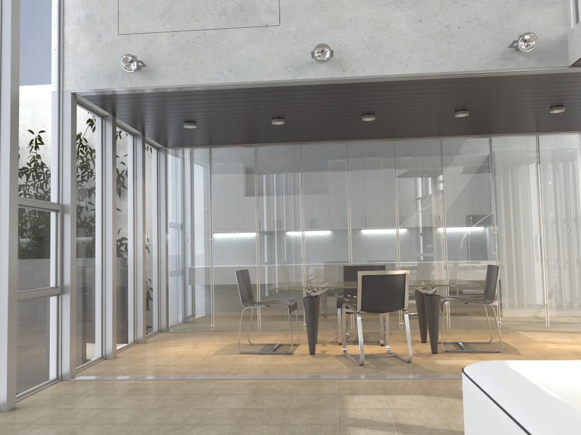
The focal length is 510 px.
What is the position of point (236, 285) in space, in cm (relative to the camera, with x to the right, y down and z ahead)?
(-77, 98, 739)

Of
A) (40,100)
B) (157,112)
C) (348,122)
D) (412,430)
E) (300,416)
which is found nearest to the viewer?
(412,430)

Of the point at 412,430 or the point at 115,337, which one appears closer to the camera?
the point at 412,430

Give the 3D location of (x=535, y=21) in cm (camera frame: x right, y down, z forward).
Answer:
(217, -174, 455)

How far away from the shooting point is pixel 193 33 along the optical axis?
4.80 meters

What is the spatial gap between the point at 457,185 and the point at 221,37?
160 inches

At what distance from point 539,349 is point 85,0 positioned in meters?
5.89

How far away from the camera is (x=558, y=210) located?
280 inches

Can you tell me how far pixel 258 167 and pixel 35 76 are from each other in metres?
3.54

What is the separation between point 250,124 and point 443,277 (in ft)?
11.2

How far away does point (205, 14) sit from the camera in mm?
4799

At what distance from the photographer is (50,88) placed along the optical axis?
472 centimetres

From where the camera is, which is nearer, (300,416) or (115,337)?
(300,416)

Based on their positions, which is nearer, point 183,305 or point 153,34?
point 153,34

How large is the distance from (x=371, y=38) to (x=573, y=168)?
412 cm

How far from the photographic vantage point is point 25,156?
429 cm

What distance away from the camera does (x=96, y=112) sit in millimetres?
5589

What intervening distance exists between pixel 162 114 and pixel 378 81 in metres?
2.45

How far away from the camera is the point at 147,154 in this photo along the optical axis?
720cm

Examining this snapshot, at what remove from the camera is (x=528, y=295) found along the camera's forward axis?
278 inches

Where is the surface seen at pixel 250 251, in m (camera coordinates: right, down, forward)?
(-0.58, 0.49, 7.43)

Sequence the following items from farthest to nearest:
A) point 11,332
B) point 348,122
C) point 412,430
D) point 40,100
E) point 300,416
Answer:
point 348,122, point 40,100, point 11,332, point 300,416, point 412,430

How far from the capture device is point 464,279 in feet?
23.4
